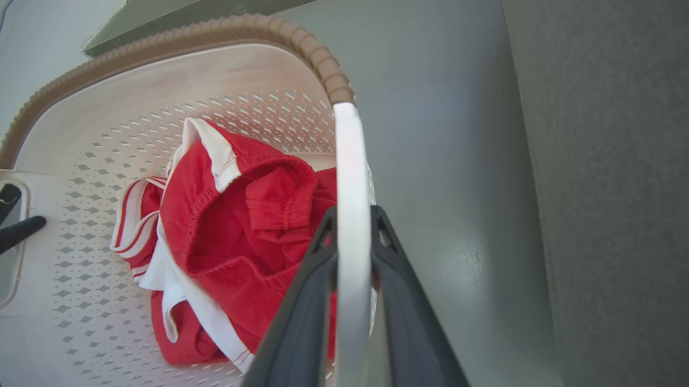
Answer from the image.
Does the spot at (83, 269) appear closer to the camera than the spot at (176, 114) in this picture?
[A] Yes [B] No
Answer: B
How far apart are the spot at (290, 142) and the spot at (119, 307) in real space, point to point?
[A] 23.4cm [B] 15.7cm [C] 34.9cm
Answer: A
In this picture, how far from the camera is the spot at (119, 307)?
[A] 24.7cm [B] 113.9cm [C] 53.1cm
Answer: A
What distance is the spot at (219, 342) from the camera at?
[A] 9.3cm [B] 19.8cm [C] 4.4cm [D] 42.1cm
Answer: B
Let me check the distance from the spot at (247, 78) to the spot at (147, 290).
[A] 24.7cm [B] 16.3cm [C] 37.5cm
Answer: A
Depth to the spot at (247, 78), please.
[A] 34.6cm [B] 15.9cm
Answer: B
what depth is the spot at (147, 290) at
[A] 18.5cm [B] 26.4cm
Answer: B
